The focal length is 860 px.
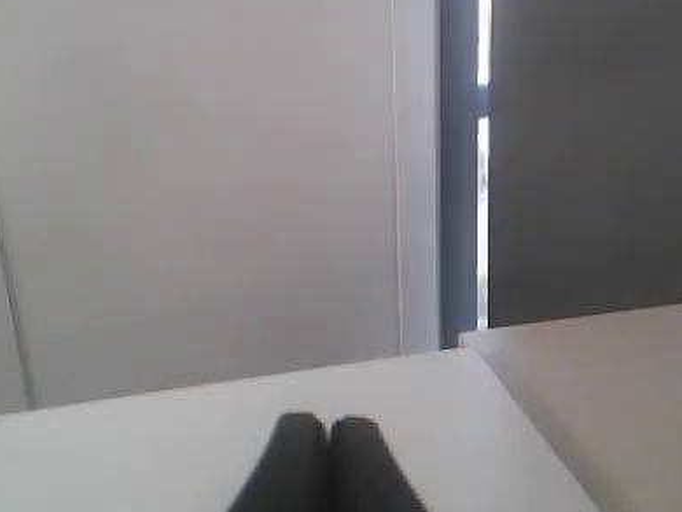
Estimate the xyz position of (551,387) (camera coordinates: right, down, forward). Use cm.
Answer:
(18.6, 11.6, 76.8)

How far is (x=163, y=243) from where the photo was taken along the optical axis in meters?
1.056

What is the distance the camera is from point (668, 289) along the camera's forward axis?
3.672 feet

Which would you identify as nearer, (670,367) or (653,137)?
(670,367)

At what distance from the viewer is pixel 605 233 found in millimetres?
1081

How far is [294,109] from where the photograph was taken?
1.027 metres

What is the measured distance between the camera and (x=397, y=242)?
1103mm

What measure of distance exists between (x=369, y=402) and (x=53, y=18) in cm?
56.3

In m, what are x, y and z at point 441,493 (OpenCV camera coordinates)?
(0.072, 0.170, 0.620)

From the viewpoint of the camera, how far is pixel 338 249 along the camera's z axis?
1091 millimetres

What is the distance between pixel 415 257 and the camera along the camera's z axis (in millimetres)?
1111

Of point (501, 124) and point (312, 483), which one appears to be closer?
point (312, 483)

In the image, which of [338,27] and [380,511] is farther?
[338,27]

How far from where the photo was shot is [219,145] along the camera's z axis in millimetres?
1028

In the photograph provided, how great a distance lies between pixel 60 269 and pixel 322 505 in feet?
3.327

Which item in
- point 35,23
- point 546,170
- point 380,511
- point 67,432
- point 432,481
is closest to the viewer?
point 380,511

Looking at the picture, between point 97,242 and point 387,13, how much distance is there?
44.2 cm

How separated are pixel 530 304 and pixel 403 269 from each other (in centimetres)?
16.7

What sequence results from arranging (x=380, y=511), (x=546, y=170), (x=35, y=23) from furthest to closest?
(x=546, y=170) → (x=35, y=23) → (x=380, y=511)

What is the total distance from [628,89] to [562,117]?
0.274ft

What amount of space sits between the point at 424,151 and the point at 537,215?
16.0 cm

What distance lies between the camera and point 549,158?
3.420 ft

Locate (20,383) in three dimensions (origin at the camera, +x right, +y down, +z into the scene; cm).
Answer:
(-40.5, 16.1, 108.7)
